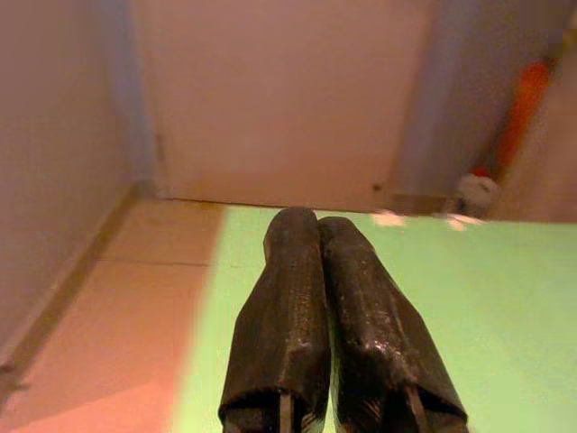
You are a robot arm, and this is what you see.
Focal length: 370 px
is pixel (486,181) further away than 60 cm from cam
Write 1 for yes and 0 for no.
1
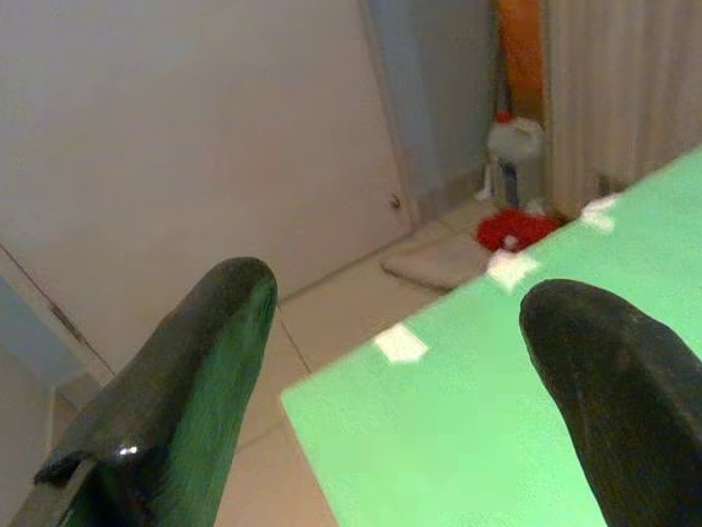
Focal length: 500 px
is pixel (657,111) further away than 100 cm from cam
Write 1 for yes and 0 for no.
0
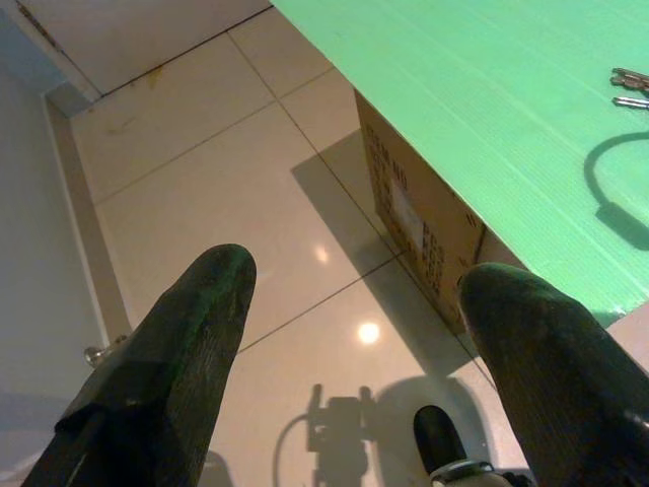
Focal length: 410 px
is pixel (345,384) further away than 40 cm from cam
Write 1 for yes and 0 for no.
1
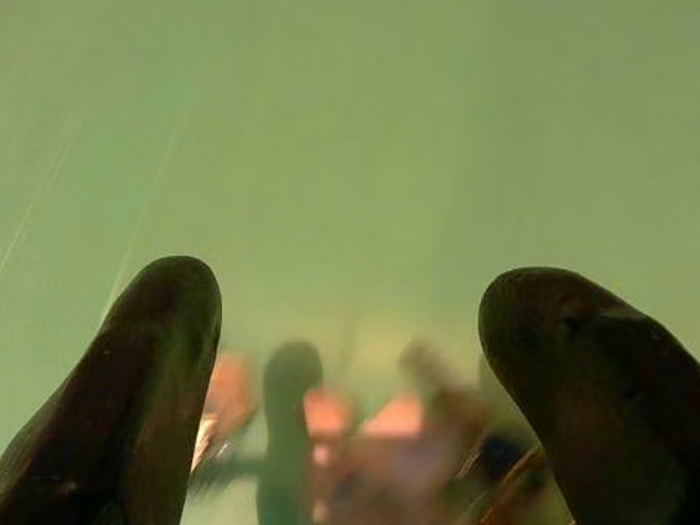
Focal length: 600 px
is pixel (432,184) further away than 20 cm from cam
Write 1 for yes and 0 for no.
0
